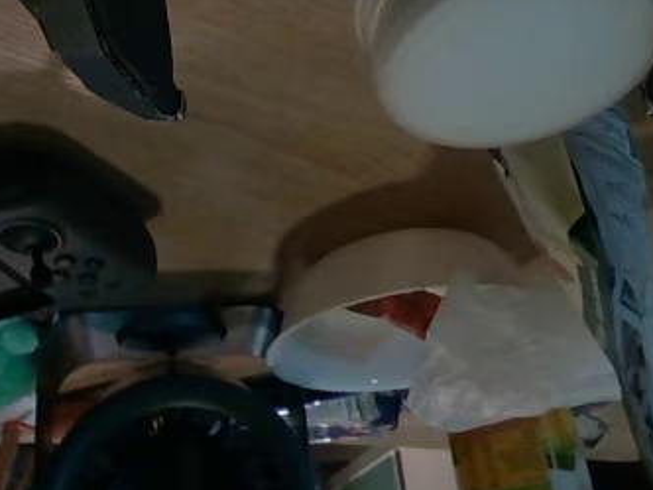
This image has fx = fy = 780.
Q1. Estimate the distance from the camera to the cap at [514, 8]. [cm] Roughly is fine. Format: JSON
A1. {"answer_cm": 8}

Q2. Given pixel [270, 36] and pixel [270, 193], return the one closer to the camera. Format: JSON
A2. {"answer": "pixel [270, 36]"}

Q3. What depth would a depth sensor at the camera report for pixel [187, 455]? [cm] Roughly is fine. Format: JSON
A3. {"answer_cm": 42}

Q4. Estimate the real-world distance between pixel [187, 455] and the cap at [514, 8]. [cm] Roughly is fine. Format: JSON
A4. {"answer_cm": 38}

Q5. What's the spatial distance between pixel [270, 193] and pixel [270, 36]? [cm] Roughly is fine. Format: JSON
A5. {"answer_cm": 11}

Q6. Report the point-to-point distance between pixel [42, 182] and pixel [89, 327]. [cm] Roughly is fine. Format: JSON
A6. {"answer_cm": 17}

